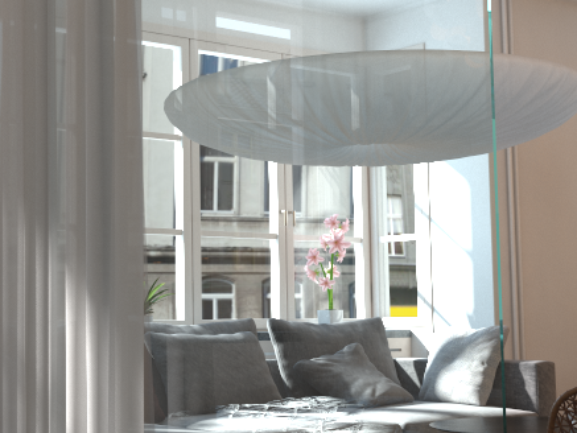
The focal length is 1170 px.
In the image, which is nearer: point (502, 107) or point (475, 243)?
point (475, 243)

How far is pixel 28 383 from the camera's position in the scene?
155 cm

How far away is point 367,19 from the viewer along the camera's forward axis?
255 centimetres

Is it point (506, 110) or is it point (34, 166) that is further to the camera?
point (506, 110)

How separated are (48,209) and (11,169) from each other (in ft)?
0.27

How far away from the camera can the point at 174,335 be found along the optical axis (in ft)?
9.97

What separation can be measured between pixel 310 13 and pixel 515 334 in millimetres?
4362

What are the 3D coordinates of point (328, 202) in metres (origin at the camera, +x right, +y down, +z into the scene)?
(0.09, -0.03, 2.62)

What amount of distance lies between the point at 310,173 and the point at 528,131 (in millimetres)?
1542

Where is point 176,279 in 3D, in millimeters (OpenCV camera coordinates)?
(-294, 164, 3045)

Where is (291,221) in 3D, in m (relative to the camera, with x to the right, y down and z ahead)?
(0.00, 0.01, 2.71)

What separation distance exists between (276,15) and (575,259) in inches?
188

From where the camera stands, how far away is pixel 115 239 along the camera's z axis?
5.67ft

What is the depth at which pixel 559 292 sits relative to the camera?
7.06m

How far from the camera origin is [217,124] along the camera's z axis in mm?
2940

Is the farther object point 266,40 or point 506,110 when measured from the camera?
point 506,110

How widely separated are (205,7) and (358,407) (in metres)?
1.12

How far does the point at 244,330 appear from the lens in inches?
111

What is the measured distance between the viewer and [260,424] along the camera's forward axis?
2761mm

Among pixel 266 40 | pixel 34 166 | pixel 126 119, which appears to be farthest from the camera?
pixel 266 40

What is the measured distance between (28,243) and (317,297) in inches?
45.3

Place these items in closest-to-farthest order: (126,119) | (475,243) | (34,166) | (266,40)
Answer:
(34,166)
(126,119)
(475,243)
(266,40)

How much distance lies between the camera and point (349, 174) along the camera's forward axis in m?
2.57
